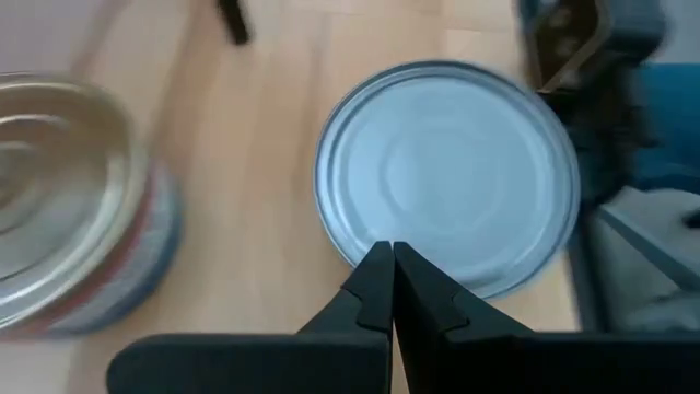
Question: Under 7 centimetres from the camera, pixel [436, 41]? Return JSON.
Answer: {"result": false}

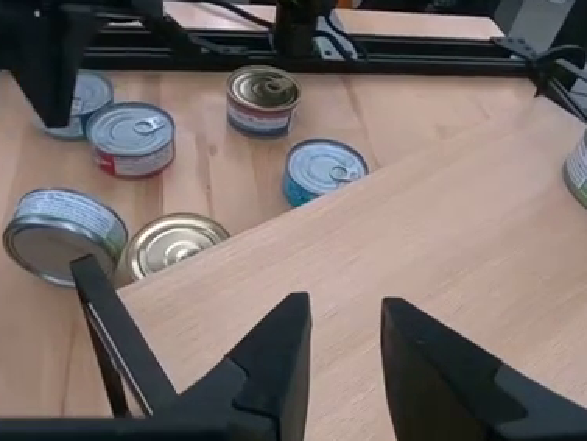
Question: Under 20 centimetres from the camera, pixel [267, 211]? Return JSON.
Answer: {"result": false}

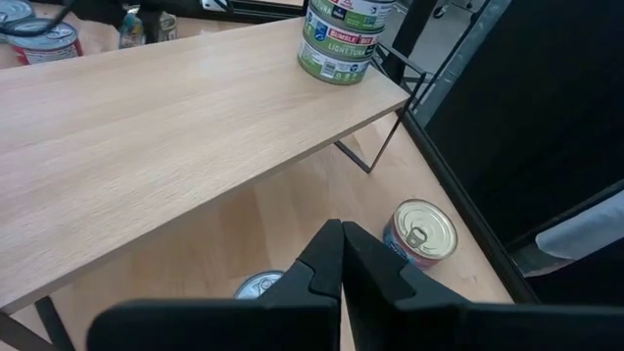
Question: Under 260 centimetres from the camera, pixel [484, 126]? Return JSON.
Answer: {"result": true}

